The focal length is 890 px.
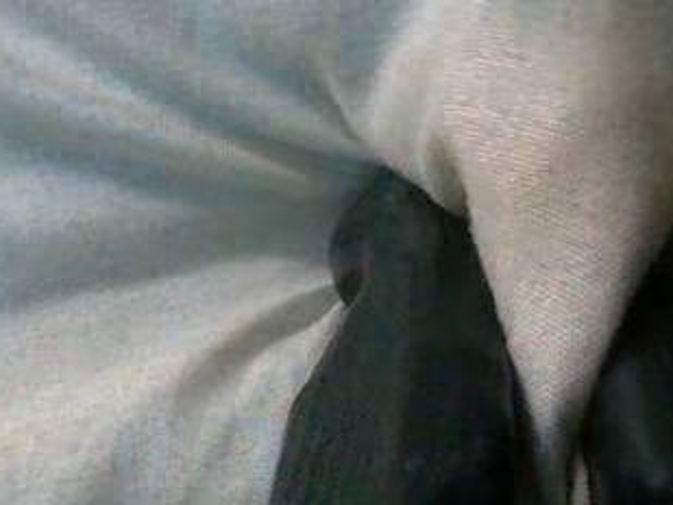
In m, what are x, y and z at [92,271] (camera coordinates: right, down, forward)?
(-0.028, 0.002, 0.108)

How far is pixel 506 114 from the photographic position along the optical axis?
6.5 centimetres

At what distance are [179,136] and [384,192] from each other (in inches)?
1.15

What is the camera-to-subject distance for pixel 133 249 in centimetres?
10.7

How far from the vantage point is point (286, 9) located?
0.276ft

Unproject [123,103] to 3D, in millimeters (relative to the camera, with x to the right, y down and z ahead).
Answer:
(-23, -16, 98)

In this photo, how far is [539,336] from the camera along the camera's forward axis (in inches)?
2.50

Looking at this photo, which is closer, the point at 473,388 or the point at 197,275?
the point at 473,388

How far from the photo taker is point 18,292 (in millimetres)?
109

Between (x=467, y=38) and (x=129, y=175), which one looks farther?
(x=129, y=175)

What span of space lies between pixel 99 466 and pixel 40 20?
0.156ft

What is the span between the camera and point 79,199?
0.349 feet

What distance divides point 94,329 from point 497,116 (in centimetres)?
6.0

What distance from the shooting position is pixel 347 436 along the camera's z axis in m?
0.06

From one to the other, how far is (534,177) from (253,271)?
4.9 centimetres

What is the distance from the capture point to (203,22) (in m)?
0.09

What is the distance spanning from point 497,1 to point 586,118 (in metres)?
0.01

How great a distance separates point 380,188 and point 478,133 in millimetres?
16

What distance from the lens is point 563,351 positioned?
0.06 metres

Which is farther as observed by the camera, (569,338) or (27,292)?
(27,292)

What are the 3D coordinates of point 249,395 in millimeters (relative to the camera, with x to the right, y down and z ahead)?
(-8, 14, 94)
